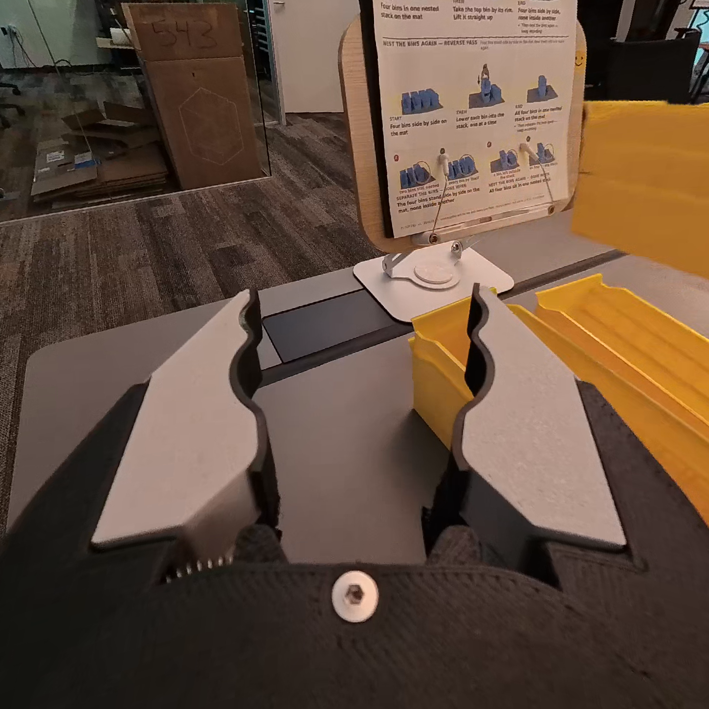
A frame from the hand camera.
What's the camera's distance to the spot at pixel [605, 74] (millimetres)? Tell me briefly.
That's 877 mm.
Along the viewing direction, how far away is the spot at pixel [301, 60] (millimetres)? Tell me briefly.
3551 mm, roughly.
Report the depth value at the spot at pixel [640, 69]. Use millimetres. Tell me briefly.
That's 907 mm.
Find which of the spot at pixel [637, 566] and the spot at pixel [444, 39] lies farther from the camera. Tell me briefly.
the spot at pixel [444, 39]
